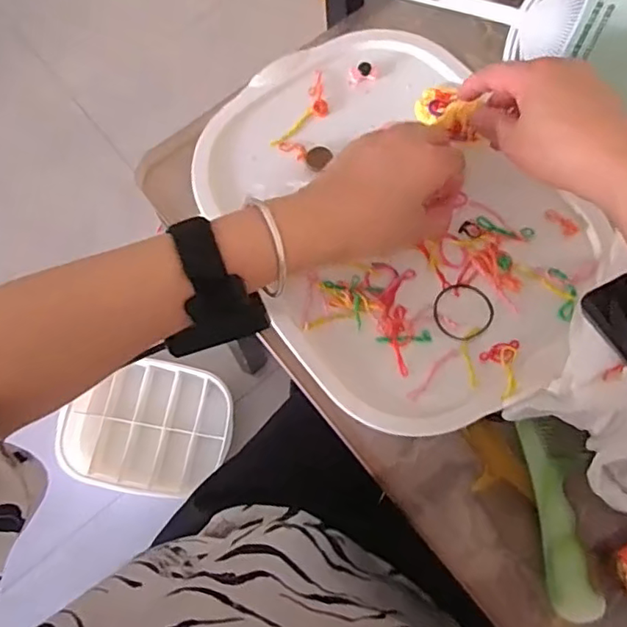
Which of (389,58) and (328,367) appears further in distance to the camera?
(389,58)

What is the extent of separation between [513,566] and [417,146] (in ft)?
0.936

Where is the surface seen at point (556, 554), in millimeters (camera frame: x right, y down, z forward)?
(160, 158, 377)

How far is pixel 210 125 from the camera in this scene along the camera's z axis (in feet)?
1.509

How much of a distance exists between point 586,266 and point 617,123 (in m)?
0.131

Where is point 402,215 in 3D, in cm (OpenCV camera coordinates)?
(5.6, -6.2, 36.2)

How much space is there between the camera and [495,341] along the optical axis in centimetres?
40.3

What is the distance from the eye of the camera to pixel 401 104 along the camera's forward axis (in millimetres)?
463

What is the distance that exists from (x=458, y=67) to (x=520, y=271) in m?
0.178

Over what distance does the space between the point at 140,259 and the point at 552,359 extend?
276mm

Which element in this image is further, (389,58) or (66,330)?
(389,58)

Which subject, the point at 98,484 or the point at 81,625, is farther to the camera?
the point at 98,484

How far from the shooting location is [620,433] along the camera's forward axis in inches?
14.74

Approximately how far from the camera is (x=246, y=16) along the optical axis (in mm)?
1596

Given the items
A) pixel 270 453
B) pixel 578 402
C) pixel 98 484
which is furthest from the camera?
pixel 98 484

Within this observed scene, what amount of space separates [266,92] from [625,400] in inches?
13.62

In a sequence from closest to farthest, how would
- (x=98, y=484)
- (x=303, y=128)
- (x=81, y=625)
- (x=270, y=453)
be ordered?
(x=81, y=625), (x=303, y=128), (x=270, y=453), (x=98, y=484)

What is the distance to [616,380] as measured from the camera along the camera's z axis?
37.1 centimetres

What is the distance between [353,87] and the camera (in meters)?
0.470

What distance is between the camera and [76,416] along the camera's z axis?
112.4cm

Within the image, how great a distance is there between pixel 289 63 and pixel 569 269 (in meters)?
0.271

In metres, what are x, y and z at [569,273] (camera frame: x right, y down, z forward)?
(0.182, -0.029, 0.409)

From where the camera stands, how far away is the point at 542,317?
1.325ft
